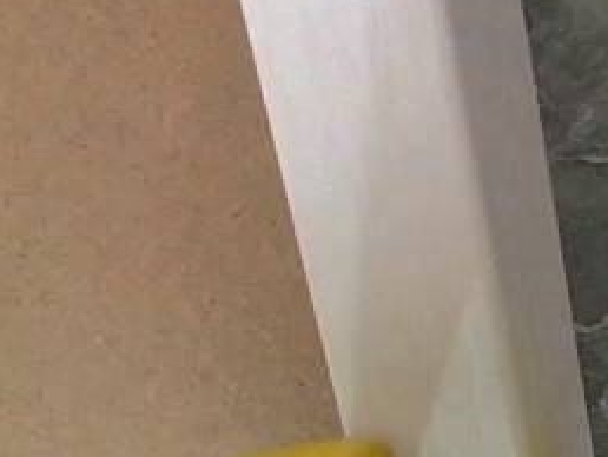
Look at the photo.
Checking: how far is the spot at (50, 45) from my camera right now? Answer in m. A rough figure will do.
0.12 metres.
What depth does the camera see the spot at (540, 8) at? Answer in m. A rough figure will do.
0.09 metres.
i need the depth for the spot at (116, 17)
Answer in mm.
113 millimetres.
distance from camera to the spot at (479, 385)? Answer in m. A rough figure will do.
0.09 metres.
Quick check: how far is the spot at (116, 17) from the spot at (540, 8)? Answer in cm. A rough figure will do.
5 centimetres.
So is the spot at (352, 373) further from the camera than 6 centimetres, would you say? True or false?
True.
